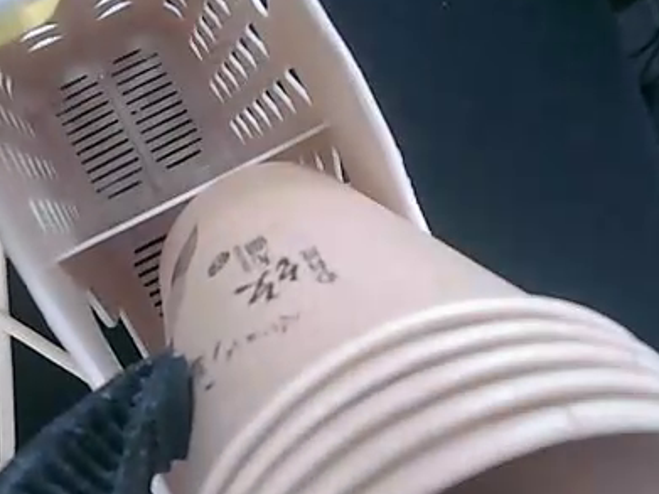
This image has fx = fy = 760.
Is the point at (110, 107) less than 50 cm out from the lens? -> yes
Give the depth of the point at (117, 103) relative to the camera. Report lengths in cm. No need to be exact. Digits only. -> 31
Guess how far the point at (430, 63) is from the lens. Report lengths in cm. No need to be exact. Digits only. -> 36
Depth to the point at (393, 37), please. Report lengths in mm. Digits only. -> 348
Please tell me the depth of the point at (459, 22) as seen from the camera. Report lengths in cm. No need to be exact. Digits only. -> 36
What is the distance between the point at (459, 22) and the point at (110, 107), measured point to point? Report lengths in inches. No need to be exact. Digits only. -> 6
